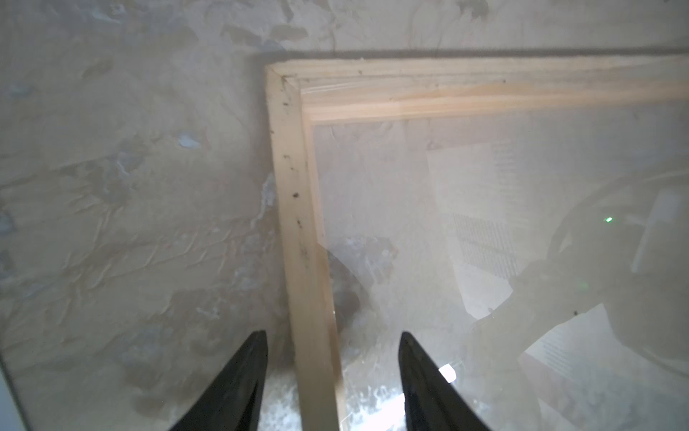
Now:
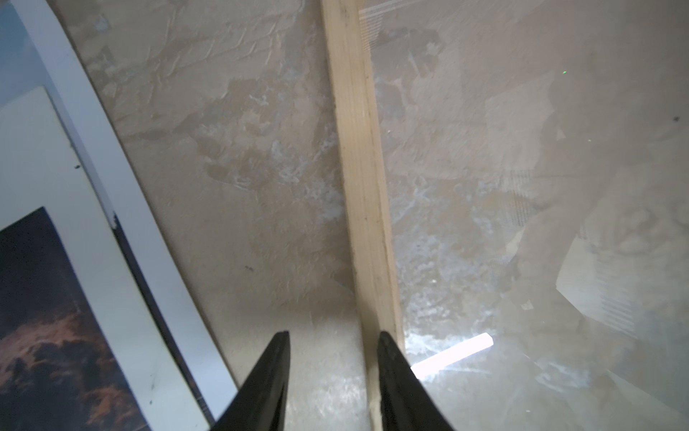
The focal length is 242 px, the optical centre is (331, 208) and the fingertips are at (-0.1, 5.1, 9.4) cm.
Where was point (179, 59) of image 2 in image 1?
[110, 267]
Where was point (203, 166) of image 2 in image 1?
[130, 400]
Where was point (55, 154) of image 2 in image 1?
out of view
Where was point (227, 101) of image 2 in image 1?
[169, 316]
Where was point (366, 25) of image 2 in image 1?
[326, 233]
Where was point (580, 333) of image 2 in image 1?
out of view
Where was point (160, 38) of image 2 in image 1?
[86, 243]
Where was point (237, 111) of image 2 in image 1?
[180, 327]
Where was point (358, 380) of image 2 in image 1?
out of view
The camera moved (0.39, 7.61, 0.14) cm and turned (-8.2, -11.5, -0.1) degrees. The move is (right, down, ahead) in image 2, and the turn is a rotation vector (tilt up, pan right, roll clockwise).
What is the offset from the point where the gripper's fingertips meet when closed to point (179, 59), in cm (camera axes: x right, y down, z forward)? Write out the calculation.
In image 1: (110, 267)
Lens distortion: small
Without the rotation = (110, 267) rotated by (8.2, 11.5, 0.1) degrees = (190, 225)
Parallax in y = 225 − 59 = 166 px
Pixels from centre = 225 − 208 = 17 px
Depth = (focal length × move down − pixels from centre × move ahead) ÷ parallax = (242 × 7.61 − 17 × 0.14) ÷ 166 = (1841.62 − 2.38) ÷ 166 = 1839.24 ÷ 166 = 11.1 cm
Right of the camera ≈ -7.0 cm
Down from the camera ≈ -6.4 cm
Offset = (right, down, depth) − fingertips = (-7.0, -6.4, 11.1) − (-0.1, 5.1, 9.4) = (-6.9, -11.5, 1.7) cm
Would closing now pinch that exact spot? no
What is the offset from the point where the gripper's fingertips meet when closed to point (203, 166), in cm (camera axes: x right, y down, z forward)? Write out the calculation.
In image 1: (130, 400)
Lens distortion: small
Without the rotation = (130, 400) rotated by (8.2, 11.5, 0.1) degrees = (214, 330)
Parallax in y = 330 − 166 = 164 px
Pixels from centre = 330 − 208 = 122 px
Depth = (focal length × move down − pixels from centre × move ahead) ÷ parallax = (242 × 7.61 − 122 × 0.14) ÷ 164 = (1841.62 − 17.08) ÷ 164 = 1824.54 ÷ 164 = 11.1 cm
Right of the camera = (x − centre x) × depth ÷ focal length = (203 − 331) × 11.1 ÷ 242 = -5.9 cm
Down from the camera = (y − centre y) × depth ÷ focal length = (166 − 208) × 11.1 ÷ 242 = -1.9 cm
Offset = (right, down, depth) − fingertips = (-5.9, -1.9, 11.1) − (-0.1, 5.1, 9.4) = (-5.8, -7.0, 1.7) cm
Would closing now pinch that exact spot? no
